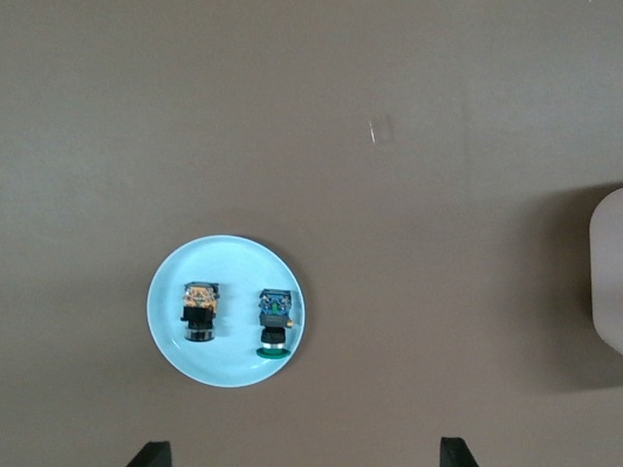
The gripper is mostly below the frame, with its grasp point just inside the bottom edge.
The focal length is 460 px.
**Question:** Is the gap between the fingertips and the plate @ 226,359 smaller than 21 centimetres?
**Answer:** No.

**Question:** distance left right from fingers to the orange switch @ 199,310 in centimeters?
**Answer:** 14.7 centimetres left.

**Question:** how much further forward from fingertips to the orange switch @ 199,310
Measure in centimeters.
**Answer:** Approx. 35.1 centimetres.

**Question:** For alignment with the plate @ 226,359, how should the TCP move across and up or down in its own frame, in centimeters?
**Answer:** 12.6 centimetres left and 7.4 centimetres down.

